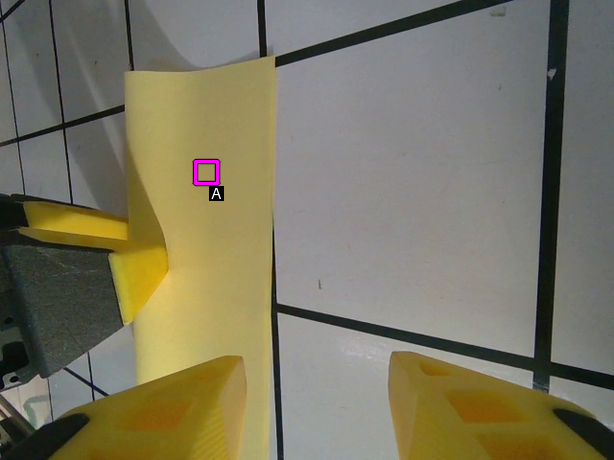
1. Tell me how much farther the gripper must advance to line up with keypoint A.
10.7 centimetres
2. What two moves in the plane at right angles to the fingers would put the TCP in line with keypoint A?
5.0 centimetres left / 1.8 centimetres up
